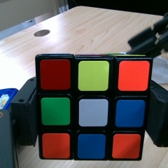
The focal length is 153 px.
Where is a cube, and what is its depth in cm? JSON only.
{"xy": [93, 106], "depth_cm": 8.1}
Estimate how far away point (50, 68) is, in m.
0.08
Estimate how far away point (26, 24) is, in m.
1.74
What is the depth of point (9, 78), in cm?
29.9
